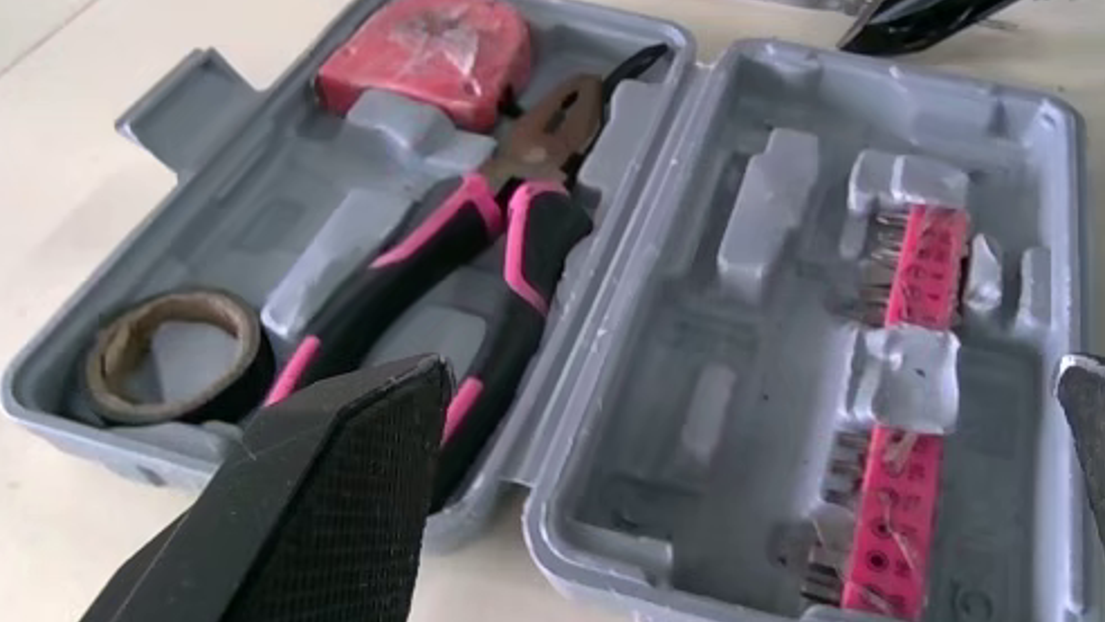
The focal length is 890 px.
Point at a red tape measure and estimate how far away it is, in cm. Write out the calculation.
Location: (423, 48)
Edges: (345, 44), (529, 70)
Span in the image = √((529 − 345)² + (70 − 44)²) = 186 px
Real span ≈ 6.1 cm
Distance = focal length × real span / span in the image = 890 × 6.1 / 186 = 29.2 cm
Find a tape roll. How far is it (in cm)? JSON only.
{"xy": [169, 351], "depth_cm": 22.5}
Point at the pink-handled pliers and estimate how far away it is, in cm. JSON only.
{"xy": [439, 259], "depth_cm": 24.3}
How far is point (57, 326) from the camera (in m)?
0.21
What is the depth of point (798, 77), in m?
0.29
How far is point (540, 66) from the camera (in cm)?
30.6
